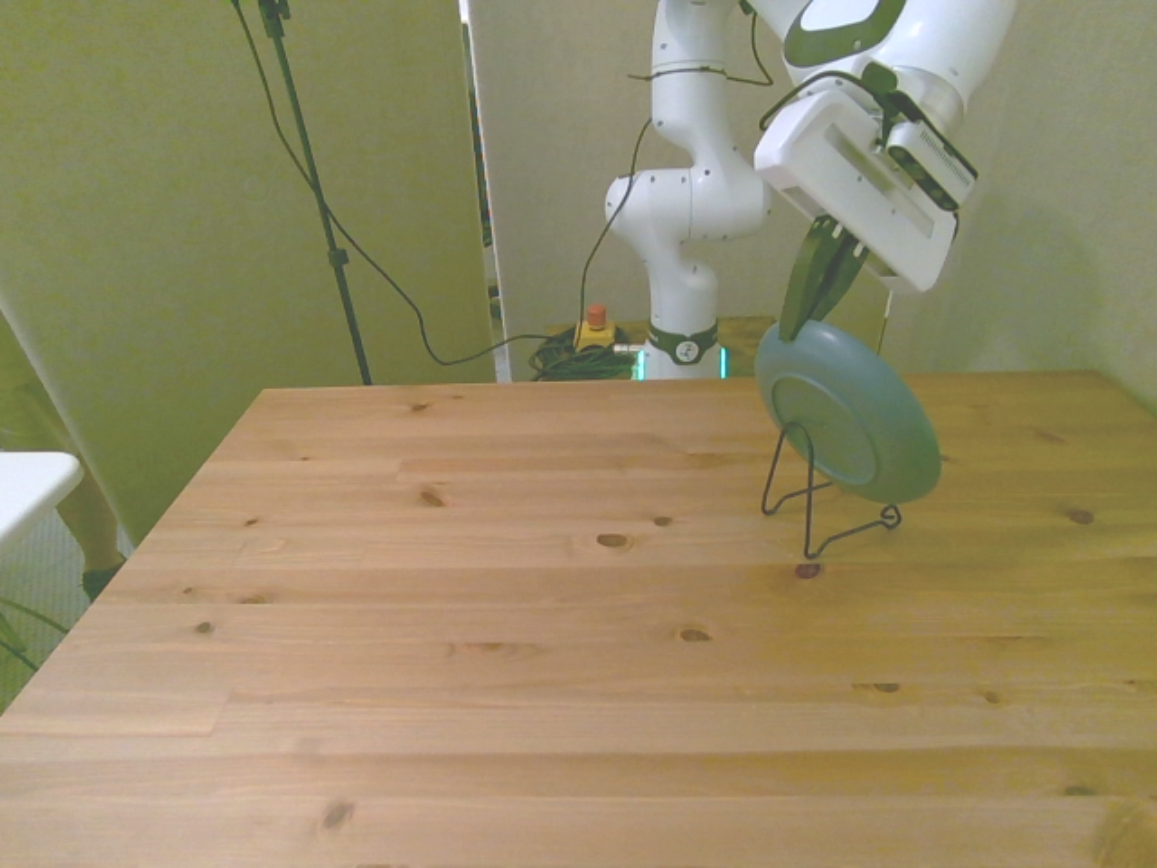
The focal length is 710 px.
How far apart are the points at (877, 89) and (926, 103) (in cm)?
4.3
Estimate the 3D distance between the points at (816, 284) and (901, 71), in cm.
17.5
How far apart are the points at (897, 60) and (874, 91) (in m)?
0.055
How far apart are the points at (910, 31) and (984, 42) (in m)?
0.055
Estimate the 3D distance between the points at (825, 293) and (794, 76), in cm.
21.9
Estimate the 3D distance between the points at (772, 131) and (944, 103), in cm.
13.3
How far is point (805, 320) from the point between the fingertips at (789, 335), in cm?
1.7
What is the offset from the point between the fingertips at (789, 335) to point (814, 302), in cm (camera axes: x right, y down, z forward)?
1.9, -2.6, -0.4
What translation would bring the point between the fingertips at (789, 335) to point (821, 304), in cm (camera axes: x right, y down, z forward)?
2.4, -2.4, -0.7
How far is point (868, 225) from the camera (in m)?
0.569
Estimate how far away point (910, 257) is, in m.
0.592
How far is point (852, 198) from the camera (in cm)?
55.9
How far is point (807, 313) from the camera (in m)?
0.571
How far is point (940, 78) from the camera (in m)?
0.543
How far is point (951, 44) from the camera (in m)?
0.547
